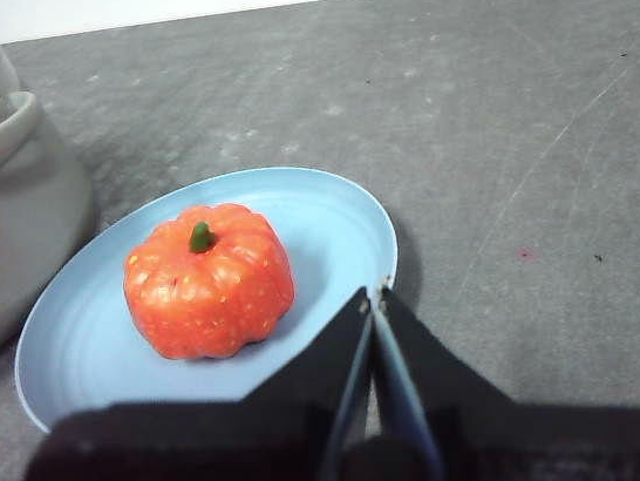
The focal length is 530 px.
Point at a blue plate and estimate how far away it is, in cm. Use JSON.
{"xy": [81, 358], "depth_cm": 28.0}
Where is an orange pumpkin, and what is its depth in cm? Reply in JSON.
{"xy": [209, 288], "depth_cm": 23.6}
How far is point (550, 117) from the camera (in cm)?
39.1
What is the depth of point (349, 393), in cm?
8.9
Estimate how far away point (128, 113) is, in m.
0.55
